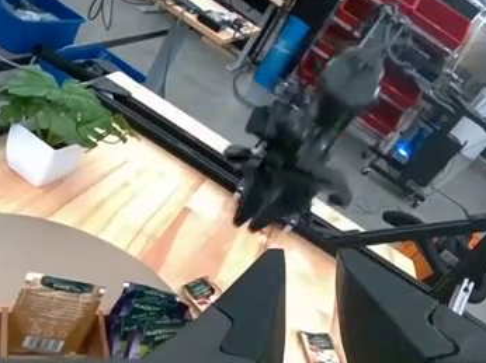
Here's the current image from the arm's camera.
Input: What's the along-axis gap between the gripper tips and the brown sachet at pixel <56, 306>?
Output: 22.3 centimeters
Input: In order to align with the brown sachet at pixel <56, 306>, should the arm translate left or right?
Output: left
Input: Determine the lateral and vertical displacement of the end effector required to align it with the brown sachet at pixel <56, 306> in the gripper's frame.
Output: 18.8 centimeters left, 16.1 centimeters down
